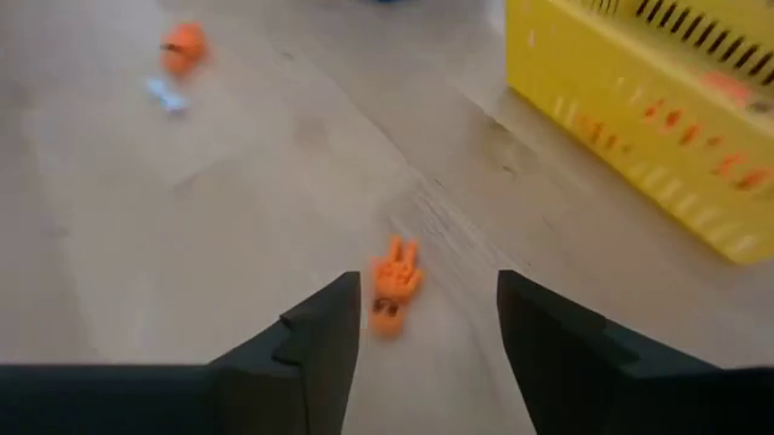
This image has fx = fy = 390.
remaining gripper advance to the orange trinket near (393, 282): 2.5cm.
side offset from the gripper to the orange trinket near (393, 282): Left by 0.9cm.
